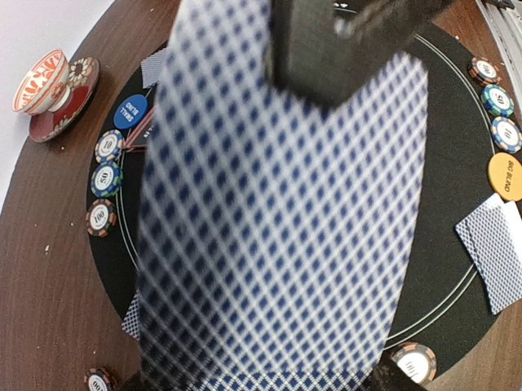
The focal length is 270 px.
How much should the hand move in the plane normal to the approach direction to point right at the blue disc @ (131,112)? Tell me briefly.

It's 162 mm to the left and 69 mm up.

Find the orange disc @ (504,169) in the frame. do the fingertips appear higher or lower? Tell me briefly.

In the frame, the fingertips appear lower than the orange disc @ (504,169).

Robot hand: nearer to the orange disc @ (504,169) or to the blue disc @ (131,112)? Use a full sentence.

Considering the orange disc @ (504,169) and the blue disc @ (131,112), the one nearest the gripper tips turns out to be the orange disc.

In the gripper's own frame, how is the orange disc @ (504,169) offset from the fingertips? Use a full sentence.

The gripper should go 218 mm to the right, 38 mm up and 126 mm forward.

